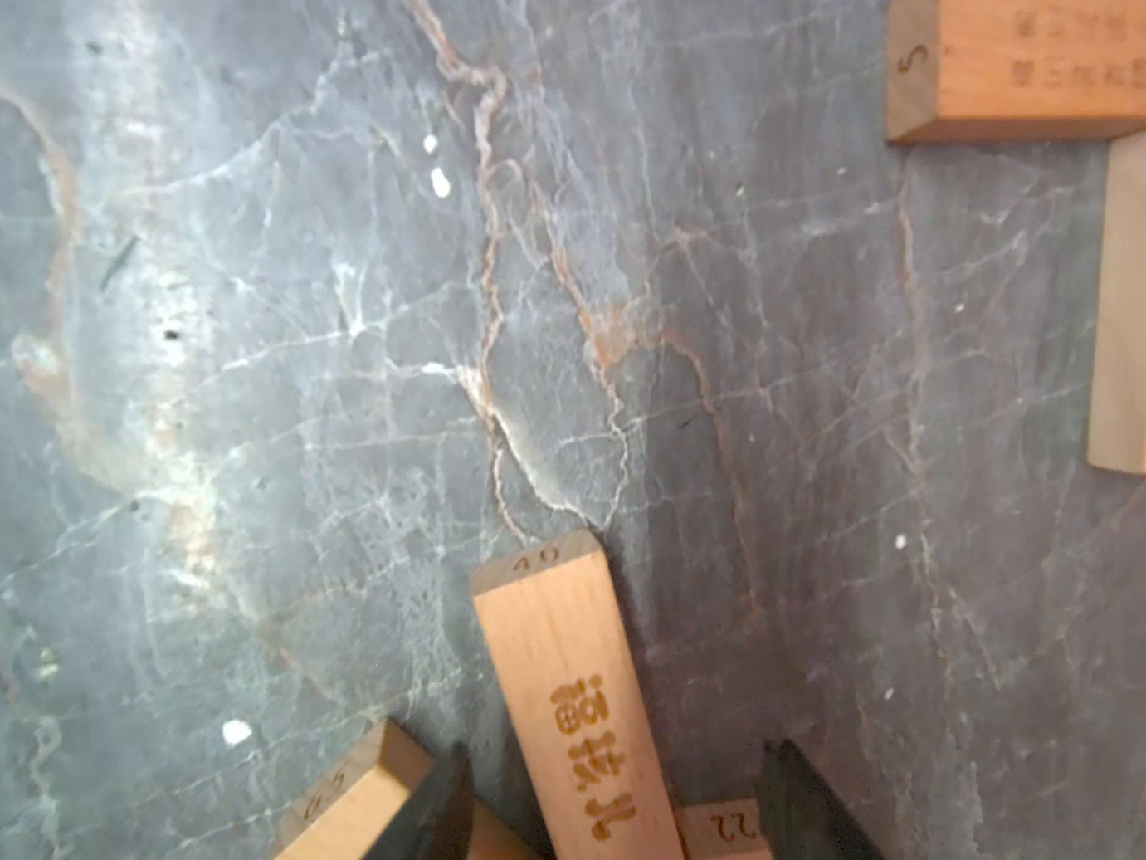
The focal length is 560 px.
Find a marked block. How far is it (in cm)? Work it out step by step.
Location: (541, 595)
Edges: (523, 752), (645, 714)
Span in the image = √((645 - 523)² + (752 - 714)²) = 128 px
Physical span ≈ 2.4 cm
Depth = focal length · physical span / span in the image = 560 · 2.4 / 128 = 10.5 cm
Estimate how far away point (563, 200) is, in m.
0.105
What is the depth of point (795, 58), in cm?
11.3
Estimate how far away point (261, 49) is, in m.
0.090
